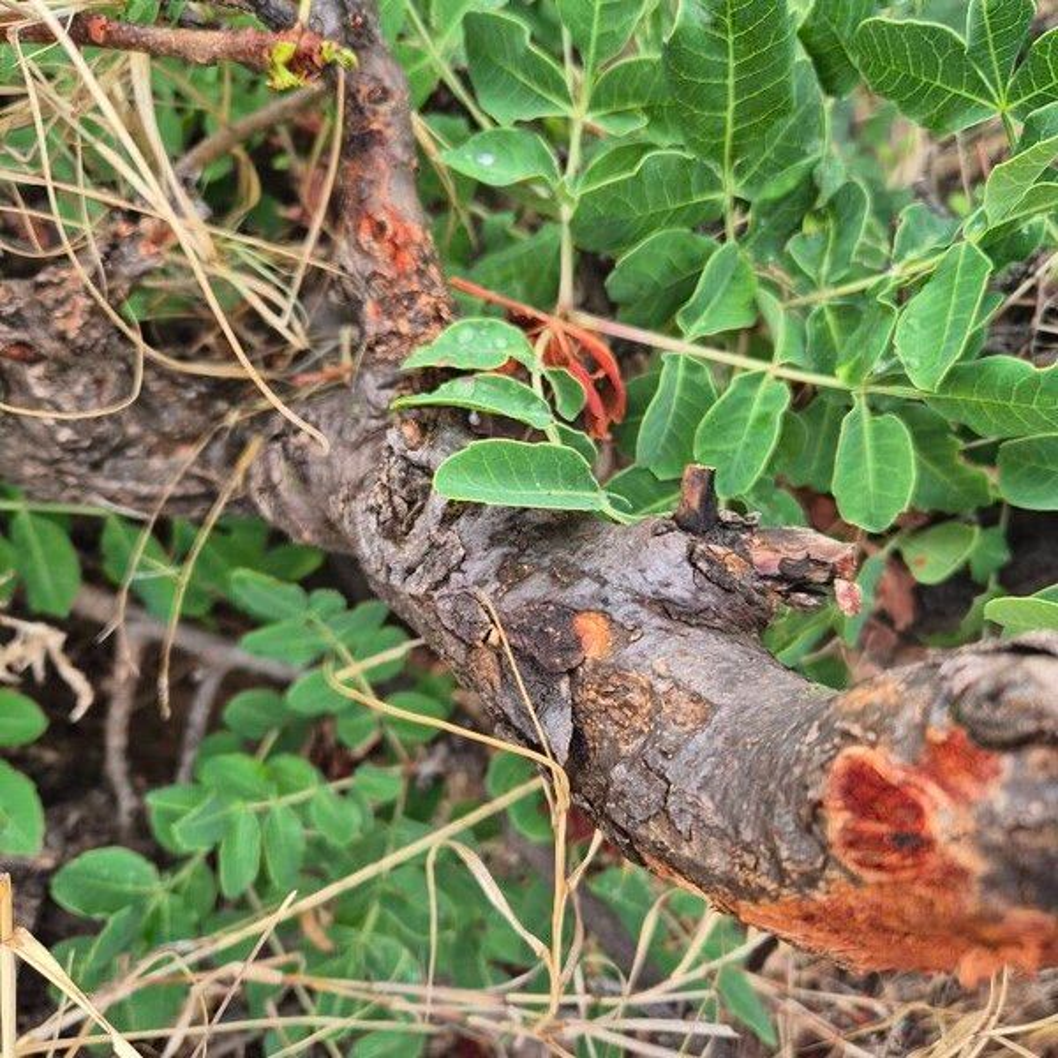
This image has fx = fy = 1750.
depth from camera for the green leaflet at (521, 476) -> approximately 34.4 centimetres
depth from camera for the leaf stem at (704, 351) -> approximately 39.4 centimetres
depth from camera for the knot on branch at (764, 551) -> approximately 33.5 centimetres
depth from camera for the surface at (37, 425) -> approximately 41.5 centimetres
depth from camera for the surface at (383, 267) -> approximately 38.7 centimetres
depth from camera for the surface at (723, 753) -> approximately 30.8 centimetres
